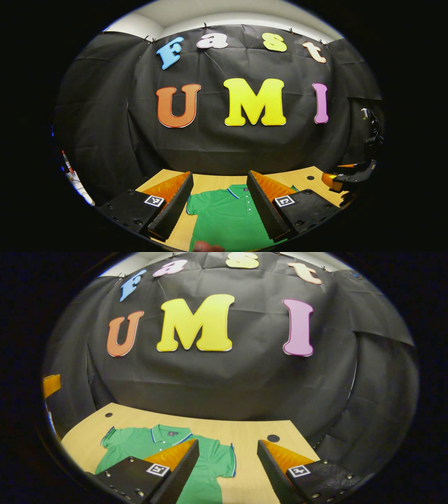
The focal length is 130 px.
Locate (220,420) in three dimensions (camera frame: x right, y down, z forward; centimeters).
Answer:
(-1.8, 23.5, 59.6)

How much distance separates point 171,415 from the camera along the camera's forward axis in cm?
60.8

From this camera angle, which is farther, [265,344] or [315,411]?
[315,411]

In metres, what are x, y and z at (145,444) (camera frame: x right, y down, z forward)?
(-0.293, 0.270, 0.332)

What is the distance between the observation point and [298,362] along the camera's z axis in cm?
47.9

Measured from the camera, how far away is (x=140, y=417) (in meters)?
0.519

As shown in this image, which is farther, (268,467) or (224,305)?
(224,305)

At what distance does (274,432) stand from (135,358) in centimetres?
78.6

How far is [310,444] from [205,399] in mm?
780

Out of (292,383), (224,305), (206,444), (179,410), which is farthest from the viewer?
(179,410)

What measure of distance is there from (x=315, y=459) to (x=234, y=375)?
0.500 metres

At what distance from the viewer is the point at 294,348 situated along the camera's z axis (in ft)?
1.512

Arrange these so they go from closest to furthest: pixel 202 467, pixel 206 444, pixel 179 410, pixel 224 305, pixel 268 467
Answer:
1. pixel 268 467
2. pixel 202 467
3. pixel 206 444
4. pixel 224 305
5. pixel 179 410

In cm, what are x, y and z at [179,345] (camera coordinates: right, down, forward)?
(-20.0, -16.6, 51.7)

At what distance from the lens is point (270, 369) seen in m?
0.504

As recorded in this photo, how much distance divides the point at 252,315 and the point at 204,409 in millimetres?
528

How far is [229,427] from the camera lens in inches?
20.32

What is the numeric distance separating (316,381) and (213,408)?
0.522 metres

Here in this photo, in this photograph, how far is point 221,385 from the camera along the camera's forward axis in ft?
1.773

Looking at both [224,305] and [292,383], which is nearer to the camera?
[224,305]

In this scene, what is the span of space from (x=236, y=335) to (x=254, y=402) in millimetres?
346

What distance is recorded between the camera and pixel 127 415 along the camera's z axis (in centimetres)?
51.1

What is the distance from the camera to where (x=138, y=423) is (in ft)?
1.532
